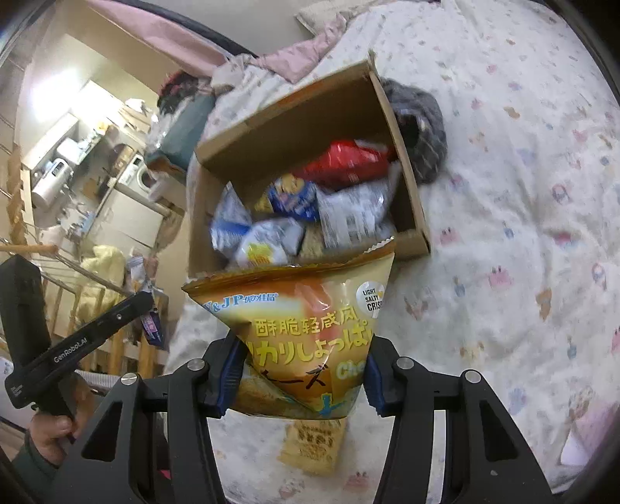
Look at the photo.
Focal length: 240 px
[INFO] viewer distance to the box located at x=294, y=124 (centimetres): 26.5
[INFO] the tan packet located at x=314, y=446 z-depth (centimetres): 16.7
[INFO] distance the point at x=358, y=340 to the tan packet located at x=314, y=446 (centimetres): 16.4
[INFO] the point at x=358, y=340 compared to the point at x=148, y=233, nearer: point at x=358, y=340
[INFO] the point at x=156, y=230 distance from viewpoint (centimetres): 241.5
